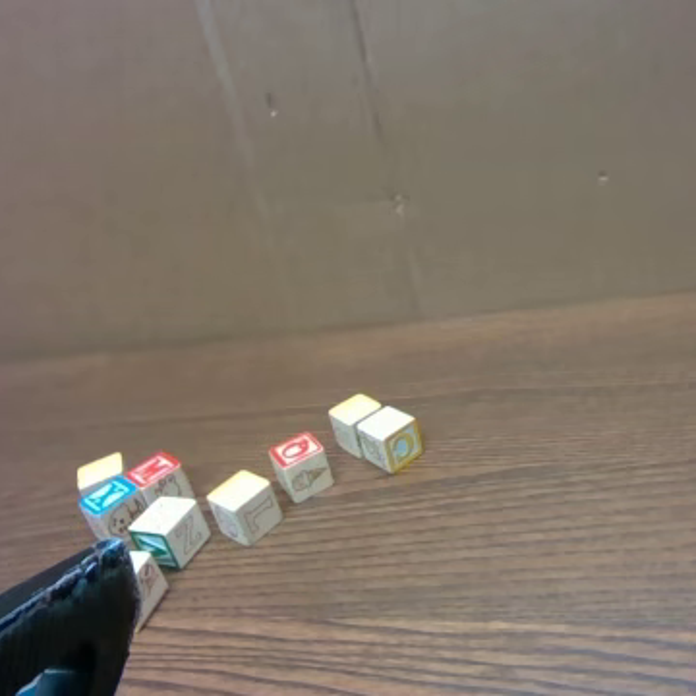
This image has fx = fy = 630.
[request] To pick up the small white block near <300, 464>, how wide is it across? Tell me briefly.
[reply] The small white block near <300, 464> has a width of 3.2 centimetres.
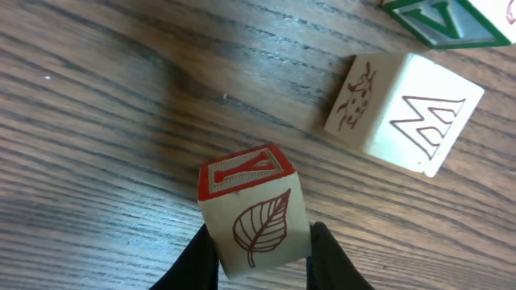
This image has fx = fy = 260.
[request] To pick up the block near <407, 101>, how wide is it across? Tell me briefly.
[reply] The block near <407, 101> has a width of 3.9 centimetres.
